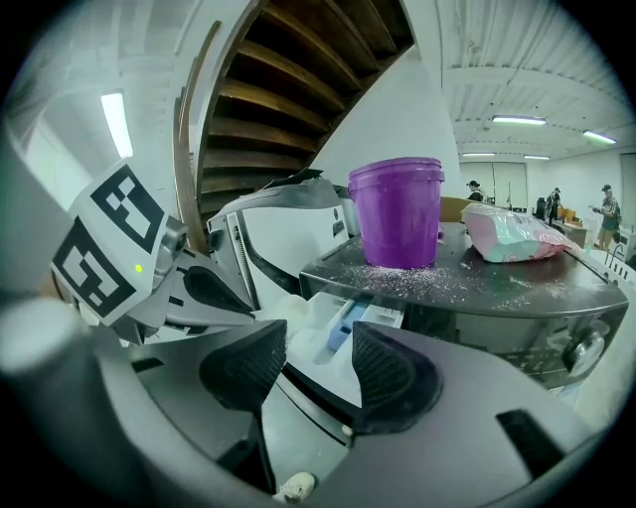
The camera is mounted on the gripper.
### what is distance of the point at (331, 134) to the camera
~56.6 in

### Need the farther of the point at (437, 219) and the point at (255, 137) from the camera.
the point at (255, 137)

### Check if the point at (266, 141) is closer to camera than the point at (266, 171). Answer yes or no.
yes

### the point at (279, 165) further than 110 in from cam
Answer yes or no.
no

### What's the distance from my viewpoint to the point at (324, 284)?
~9.8 in

